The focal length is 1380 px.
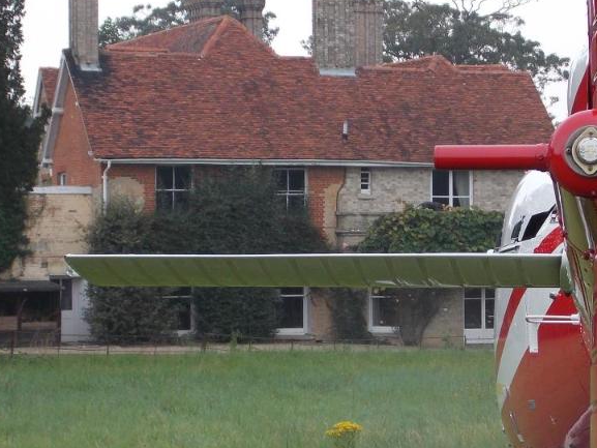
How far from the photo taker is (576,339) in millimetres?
5388

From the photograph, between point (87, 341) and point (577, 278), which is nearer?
point (577, 278)

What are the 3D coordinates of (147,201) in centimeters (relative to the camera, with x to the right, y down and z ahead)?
(-405, -61, 3716)

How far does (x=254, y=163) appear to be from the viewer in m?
37.3

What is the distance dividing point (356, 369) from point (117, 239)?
14206 millimetres

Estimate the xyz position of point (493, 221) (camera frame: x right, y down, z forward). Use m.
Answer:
(5.31, -0.06, 37.43)

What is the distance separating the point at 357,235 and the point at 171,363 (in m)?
13.6

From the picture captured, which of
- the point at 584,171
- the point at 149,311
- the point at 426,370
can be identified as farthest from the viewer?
the point at 149,311

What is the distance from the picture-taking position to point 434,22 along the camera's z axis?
216 ft

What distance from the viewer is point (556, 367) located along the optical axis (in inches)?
216

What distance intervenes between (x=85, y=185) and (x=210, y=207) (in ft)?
12.8

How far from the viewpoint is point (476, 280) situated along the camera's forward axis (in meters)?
4.11

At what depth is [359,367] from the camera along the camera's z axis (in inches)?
929

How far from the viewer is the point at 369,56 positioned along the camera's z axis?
139 feet

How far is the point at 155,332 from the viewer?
35351mm

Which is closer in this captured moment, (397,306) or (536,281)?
(536,281)

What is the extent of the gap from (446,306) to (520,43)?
31039 millimetres

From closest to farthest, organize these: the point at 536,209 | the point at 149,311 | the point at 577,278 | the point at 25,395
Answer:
the point at 577,278, the point at 536,209, the point at 25,395, the point at 149,311

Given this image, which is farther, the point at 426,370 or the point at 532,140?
the point at 532,140

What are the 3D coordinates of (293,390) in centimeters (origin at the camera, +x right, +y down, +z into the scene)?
(-7, 235, 1940)

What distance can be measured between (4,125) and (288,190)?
9.58 meters

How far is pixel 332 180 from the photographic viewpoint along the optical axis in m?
38.2

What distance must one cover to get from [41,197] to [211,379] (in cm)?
1697
